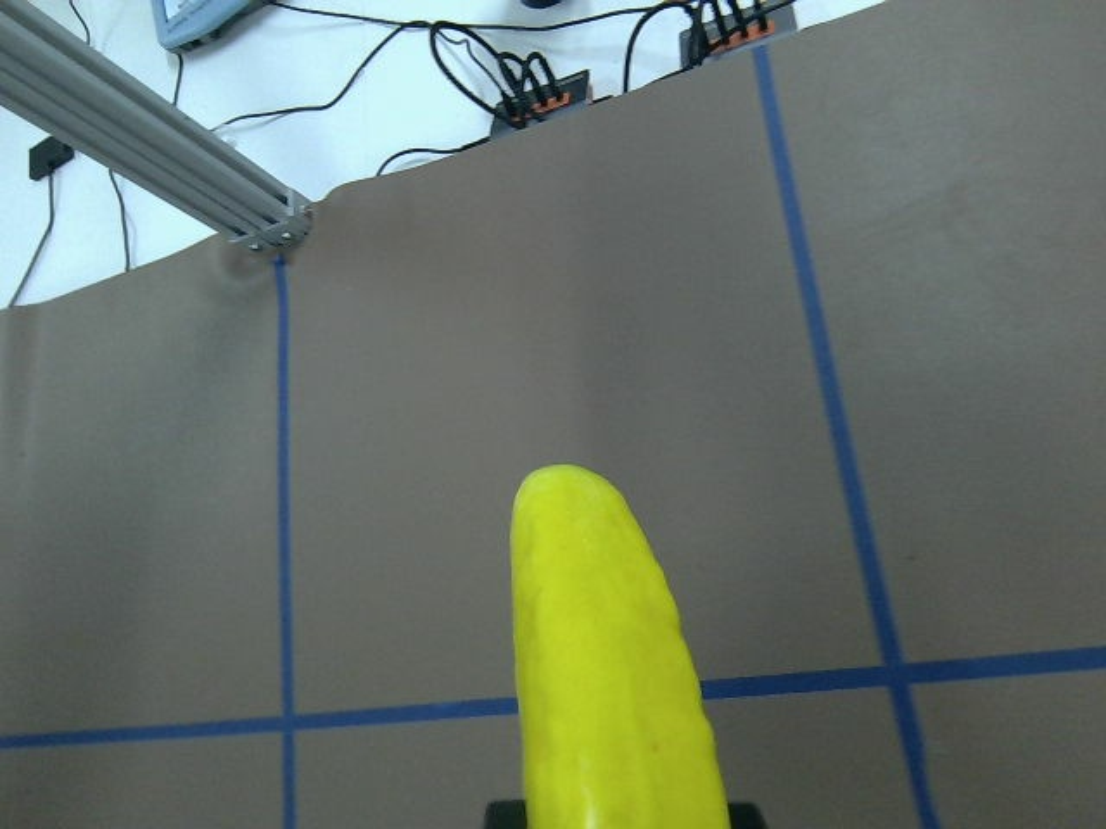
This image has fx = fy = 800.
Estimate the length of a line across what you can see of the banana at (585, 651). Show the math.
Actual size ≈ 3.7 cm
Edge pixels: (515, 657), (684, 643)
Apparent size = √((684 - 515)² + (657 - 643)²) = 170 px
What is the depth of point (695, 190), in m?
0.519
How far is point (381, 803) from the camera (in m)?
0.502
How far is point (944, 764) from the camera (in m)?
0.387
